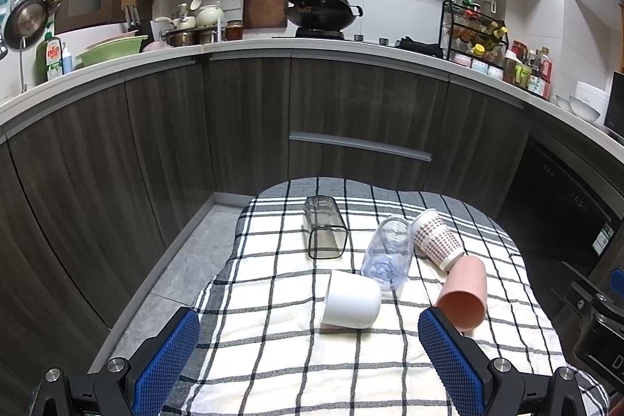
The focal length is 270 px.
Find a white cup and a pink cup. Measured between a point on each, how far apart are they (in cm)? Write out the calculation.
White cup: at (353, 296), depth ≈ 29.1 cm
Pink cup: at (462, 300), depth ≈ 31.9 cm
Gap across the image ≈ 16.4 cm
Depth gap = 31.9 − 29.1 = 2.8 cm
Straight-line distance = √(gap across the image² + depth gap²) = √(16.4² + 2.8²) = 16.6 cm
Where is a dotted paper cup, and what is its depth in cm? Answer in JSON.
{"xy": [433, 235], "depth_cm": 40.2}
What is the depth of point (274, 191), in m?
0.571
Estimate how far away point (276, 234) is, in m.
0.461
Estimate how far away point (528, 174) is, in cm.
77.3
